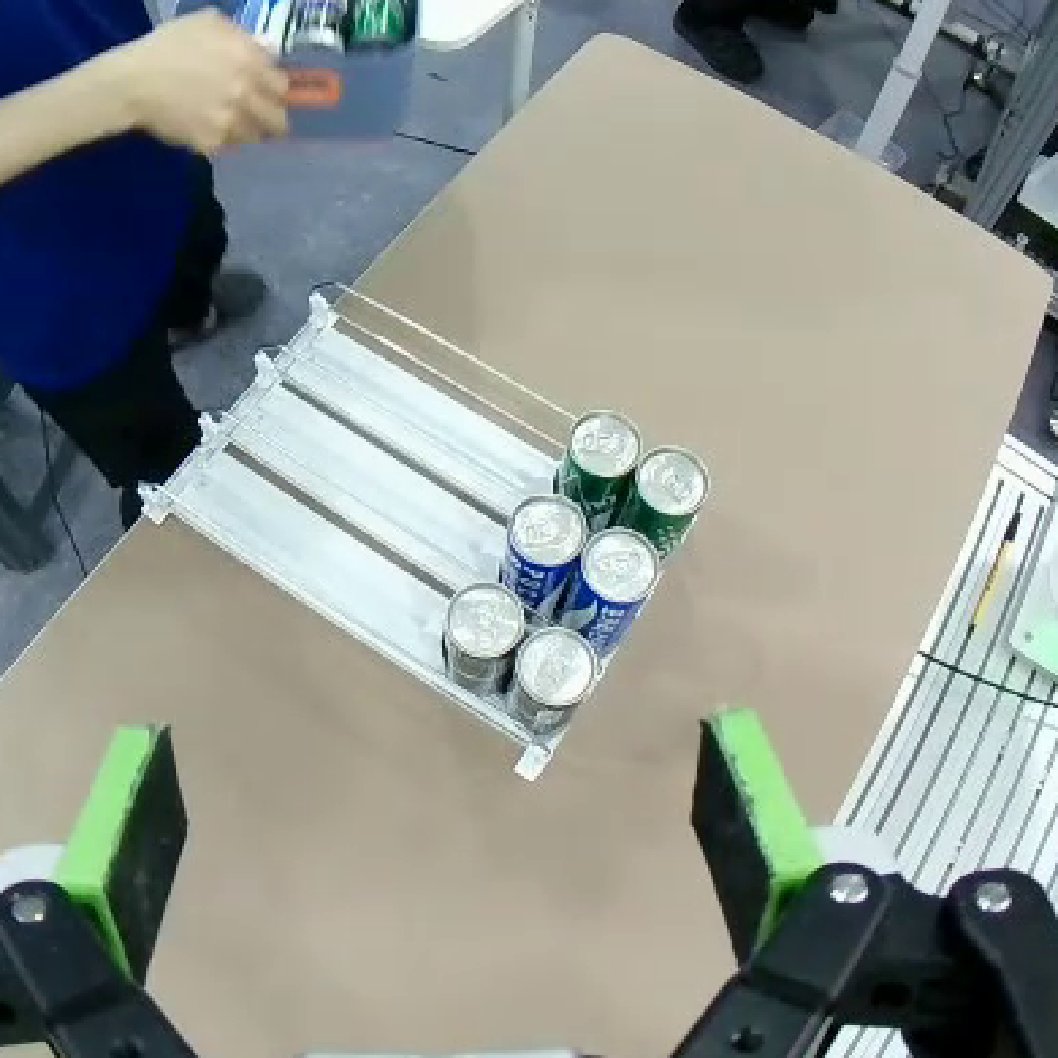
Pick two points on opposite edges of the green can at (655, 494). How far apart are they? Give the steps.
Actual span: about 4.8 cm
Edge pixels: (632, 483), (695, 514)
Span in pixels = sqrt((695 - 632)^2 + (514 - 483)^2) = 70 px
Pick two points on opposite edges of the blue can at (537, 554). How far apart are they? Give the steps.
Actual span: about 4.5 cm
Edge pixels: (508, 546), (576, 565)
Span in pixels = sqrt((576 - 508)^2 + (565 - 546)^2) = 71 px
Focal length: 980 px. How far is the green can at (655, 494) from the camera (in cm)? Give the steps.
Depth = focal length * actual span / span in pixels = 980 * 4.8 / 70 = 67.2 cm
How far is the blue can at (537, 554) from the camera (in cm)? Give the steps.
Depth = focal length * actual span / span in pixels = 980 * 4.5 / 71 = 62.1 cm
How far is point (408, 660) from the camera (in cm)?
72.4
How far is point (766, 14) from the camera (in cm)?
242.5
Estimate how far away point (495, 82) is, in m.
2.23
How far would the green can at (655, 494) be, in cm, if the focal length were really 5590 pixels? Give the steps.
Depth = focal length * actual span / span in pixels = 5590 * 4.8 / 70 = 383.3 cm
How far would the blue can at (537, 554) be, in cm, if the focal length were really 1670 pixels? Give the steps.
Depth = focal length * actual span / span in pixels = 1670 * 4.5 / 71 = 105.8 cm
